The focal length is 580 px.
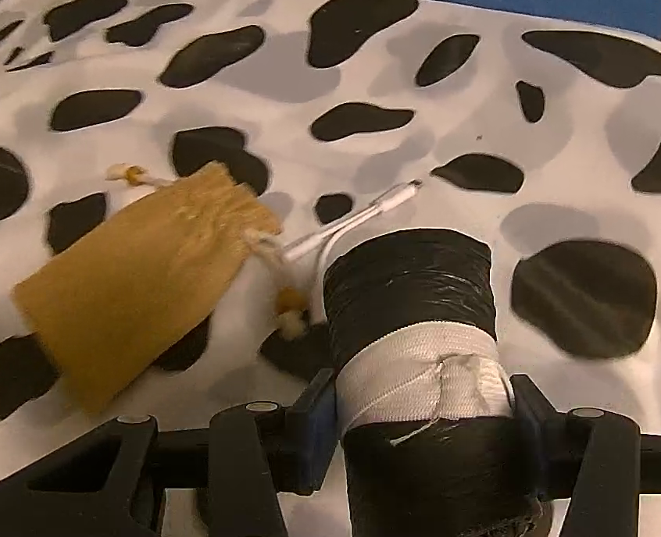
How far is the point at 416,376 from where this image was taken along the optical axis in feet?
0.389

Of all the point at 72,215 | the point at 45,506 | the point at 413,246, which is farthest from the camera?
the point at 72,215

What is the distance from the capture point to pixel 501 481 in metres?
0.105

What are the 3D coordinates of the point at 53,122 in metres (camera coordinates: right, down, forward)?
(-0.192, -0.095, 0.360)

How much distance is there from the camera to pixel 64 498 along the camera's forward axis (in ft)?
0.215

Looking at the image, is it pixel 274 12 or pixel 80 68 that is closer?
pixel 80 68

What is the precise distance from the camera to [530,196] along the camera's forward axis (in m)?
0.292

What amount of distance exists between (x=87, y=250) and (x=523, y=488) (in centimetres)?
24.3

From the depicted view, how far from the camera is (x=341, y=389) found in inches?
5.08

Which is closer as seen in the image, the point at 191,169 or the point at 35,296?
the point at 35,296

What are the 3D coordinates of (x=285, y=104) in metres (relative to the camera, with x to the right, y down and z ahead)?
(-0.031, -0.105, 0.370)

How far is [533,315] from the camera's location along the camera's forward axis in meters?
0.241

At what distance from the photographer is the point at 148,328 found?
0.830 ft

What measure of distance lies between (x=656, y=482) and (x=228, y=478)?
7.0 centimetres

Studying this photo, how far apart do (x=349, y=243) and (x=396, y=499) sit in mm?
186

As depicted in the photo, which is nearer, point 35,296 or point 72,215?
point 35,296

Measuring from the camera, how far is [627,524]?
5.9 cm

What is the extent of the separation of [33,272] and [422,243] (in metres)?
0.240

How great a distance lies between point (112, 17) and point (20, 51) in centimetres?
9.9

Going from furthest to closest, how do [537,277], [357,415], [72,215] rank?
1. [72,215]
2. [537,277]
3. [357,415]

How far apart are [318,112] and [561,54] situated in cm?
16.0

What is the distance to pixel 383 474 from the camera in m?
0.111

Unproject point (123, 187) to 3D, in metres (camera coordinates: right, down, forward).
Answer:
(-0.123, -0.046, 0.330)
